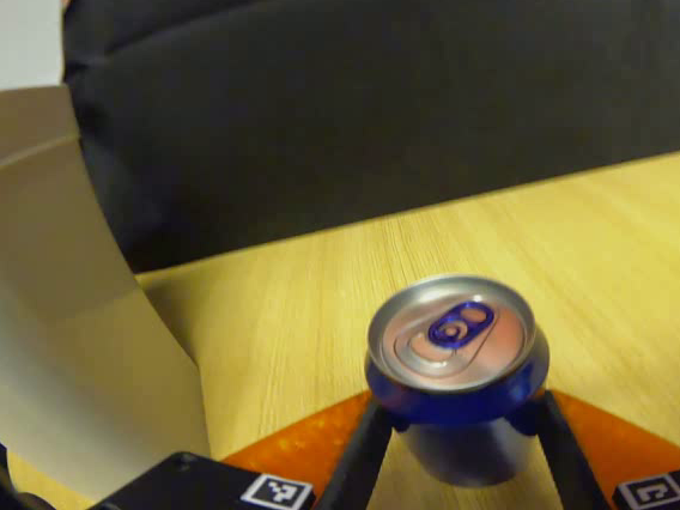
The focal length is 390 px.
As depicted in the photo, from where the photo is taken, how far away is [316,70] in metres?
0.337

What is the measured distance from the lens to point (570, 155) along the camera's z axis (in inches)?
15.70

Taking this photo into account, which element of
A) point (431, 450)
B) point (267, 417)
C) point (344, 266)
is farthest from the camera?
point (344, 266)

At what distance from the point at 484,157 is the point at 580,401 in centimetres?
35.6

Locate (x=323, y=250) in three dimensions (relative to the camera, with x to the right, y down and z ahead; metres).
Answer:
(-0.018, -0.005, 0.429)

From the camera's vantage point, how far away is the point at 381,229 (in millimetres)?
434

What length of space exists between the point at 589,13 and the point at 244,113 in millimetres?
402

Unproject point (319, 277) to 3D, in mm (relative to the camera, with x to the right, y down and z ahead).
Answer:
(-22, 25, 390)

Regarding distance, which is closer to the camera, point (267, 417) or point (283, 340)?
point (267, 417)

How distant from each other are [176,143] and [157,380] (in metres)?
0.278

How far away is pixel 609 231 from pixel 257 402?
0.364 meters

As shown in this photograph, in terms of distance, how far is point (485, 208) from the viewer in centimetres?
40.8

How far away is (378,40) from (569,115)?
0.249m

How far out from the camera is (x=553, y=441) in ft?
0.317

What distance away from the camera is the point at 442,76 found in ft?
1.111

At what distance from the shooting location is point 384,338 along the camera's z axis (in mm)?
116

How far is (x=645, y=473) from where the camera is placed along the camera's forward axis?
6.0 cm

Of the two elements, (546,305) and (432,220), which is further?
(432,220)

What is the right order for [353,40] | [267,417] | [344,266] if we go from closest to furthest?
[267,417] < [353,40] < [344,266]

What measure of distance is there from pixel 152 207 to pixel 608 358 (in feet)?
1.572

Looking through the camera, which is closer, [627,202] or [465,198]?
[627,202]

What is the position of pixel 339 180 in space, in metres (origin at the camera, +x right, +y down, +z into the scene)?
(-0.003, -0.093, 0.419)

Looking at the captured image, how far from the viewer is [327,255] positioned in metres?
0.418
